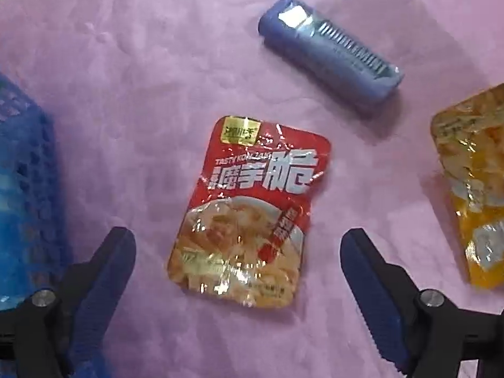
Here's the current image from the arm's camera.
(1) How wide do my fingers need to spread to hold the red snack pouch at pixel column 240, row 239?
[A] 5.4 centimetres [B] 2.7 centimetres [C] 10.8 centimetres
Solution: A
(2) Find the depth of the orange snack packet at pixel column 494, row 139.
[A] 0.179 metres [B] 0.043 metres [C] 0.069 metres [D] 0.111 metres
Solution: D
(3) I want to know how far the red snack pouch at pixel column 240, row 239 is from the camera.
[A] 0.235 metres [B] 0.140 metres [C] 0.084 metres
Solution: B
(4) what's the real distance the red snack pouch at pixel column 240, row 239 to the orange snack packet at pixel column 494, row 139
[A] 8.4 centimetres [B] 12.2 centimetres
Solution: B
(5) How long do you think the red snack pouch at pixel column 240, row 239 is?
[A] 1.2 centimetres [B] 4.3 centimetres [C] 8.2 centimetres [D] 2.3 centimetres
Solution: C
